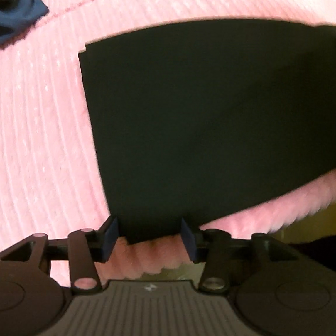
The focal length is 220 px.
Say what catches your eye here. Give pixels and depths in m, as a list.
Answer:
- black cloth [213,121]: 0.194 m
- pink cover [6,145]: 0.204 m

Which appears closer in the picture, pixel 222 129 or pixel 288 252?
pixel 288 252

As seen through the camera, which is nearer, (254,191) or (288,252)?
(288,252)

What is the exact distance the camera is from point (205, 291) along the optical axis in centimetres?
6.2

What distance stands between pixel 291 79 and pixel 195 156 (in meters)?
0.146

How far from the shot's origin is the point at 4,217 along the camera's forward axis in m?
0.190

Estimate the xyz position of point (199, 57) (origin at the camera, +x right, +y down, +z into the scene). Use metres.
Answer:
(0.033, -0.113, 0.205)

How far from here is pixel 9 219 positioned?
190 mm

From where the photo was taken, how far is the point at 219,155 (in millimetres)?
189

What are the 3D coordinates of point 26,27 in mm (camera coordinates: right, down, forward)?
(-208, -217, 231)

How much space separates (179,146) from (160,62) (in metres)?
0.091

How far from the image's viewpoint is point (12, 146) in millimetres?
203

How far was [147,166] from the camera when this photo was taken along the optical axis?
0.619ft

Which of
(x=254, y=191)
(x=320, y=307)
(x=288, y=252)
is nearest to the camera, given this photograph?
(x=320, y=307)

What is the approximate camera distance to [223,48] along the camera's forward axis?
0.205 meters

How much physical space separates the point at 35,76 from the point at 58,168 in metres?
0.129

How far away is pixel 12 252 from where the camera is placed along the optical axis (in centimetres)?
7.3

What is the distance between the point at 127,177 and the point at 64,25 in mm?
241
